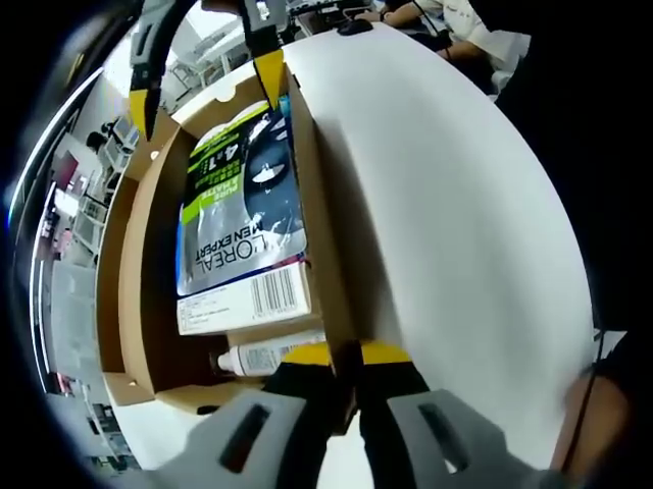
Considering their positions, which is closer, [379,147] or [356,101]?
[379,147]

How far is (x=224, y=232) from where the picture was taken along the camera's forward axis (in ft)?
0.450

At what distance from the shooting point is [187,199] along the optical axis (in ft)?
0.532

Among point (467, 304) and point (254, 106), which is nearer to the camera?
point (467, 304)

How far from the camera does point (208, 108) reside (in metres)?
0.178

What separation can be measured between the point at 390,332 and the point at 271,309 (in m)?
0.097

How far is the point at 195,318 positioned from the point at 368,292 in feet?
0.455

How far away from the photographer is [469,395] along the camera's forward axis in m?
0.125

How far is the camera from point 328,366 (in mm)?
79

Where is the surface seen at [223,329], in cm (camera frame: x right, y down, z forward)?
(-7.7, 5.5, 11.7)

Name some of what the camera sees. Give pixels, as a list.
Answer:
- shoe box [138, 265]

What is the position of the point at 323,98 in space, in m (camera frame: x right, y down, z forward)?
(-0.027, -0.217, 0.262)

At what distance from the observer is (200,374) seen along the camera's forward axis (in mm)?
138

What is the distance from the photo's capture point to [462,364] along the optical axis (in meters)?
0.137

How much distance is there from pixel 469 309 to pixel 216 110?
0.334 metres

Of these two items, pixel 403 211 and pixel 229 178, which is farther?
pixel 403 211

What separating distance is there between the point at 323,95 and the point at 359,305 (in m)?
0.293

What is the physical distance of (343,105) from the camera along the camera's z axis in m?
0.248
